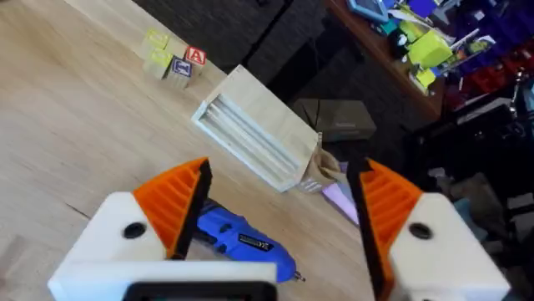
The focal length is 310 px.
- Can the hand, opened 90 mm, get around the slatted wooden box?
- nope
- What would a ruler say the slatted wooden box is, lengthwise? Tell me briefly.
- Around 188 mm, longest side.
- Which one is more in the foreground, the screwdriver or the slatted wooden box? Tell me briefly.
- Should be the screwdriver.
